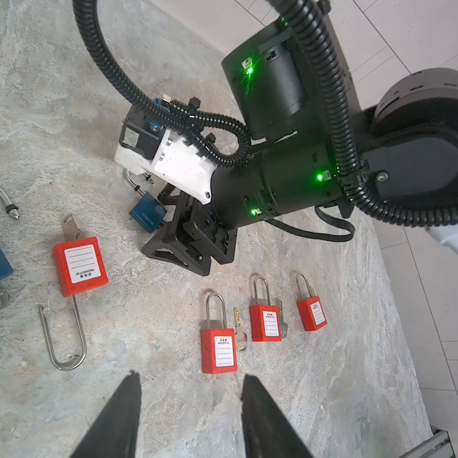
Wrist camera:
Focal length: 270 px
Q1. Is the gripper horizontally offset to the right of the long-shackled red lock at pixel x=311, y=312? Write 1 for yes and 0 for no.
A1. 0

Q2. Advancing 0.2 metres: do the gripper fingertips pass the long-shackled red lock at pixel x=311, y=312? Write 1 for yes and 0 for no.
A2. 0

